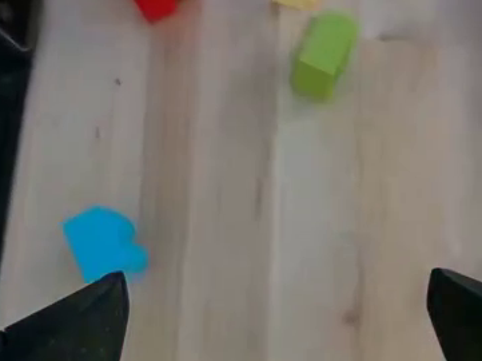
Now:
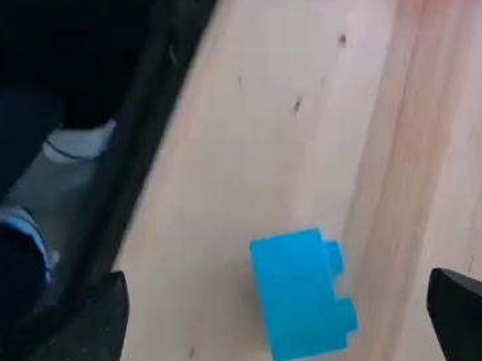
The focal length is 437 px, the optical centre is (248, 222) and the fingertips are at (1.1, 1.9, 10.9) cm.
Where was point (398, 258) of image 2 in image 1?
[176, 213]
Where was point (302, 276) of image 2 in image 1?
[99, 237]
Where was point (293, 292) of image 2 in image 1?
[96, 248]
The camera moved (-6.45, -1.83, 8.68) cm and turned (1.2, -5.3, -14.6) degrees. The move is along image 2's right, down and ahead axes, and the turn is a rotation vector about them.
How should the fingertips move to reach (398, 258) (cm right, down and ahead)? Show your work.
In image 1: (176, 213)
Lens distortion: small
Corrected for the turn = (176, 213) rotated by (-1.2, 5.3, 14.6) degrees = (220, 210)
Shift in x = 220 - 398 = -178 px
Pixels from centre = 220 - 248 = -28 px
Depth = (focal length * move right - pixels from centre * move ahead) / shift = (437 * (-6.45) - (-28) * 8.68) / (-178) = (-2818.65 - (-243.04)) / (-178) = -2575.61 / (-178) = 14.5 cm
Right of the camera = (x - centre x) * depth / focal length = (398 - 248) * 14.5 / 437 = 5.0 cm
Down from the camera = (y - centre y) * depth / focal length = (258 - 222) * 14.5 / 437 = 1.2 cm
From the fingertips = (right, down, depth) - fingertips = (5.0, 1.2, 14.5) - (1.1, 1.9, 10.9) = (3.9, -0.7, 3.6) cm
Is that point where the fingertips would close? no
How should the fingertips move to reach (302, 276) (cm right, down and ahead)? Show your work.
In image 1: (99, 237)
Lens distortion: small
Corrected for the turn = (99, 237) rotated by (-1.2, 5.3, 14.6) degrees = (142, 214)
Shift in x = 142 - 302 = -160 px
Pixels from centre = 142 - 248 = -106 px
Depth = (focal length * move right - pixels from centre * move ahead) / shift = (437 * (-6.45) - (-106) * 8.68) / (-160) = (-2818.65 - (-920.08)) / (-160) = -1898.57 / (-160) = 11.9 cm
Right of the camera = (x - centre x) * depth / focal length = (302 - 248) * 11.9 / 437 = 1.5 cm
Down from the camera = (y - centre y) * depth / focal length = (276 - 222) * 11.9 / 437 = 1.5 cm
From the fingertips = (right, down, depth) - fingertips = (1.5, 1.5, 11.9) - (1.1, 1.9, 10.9) = (0.4, -0.4, 1.0) cm
Is that point where the fingertips would close? maybe
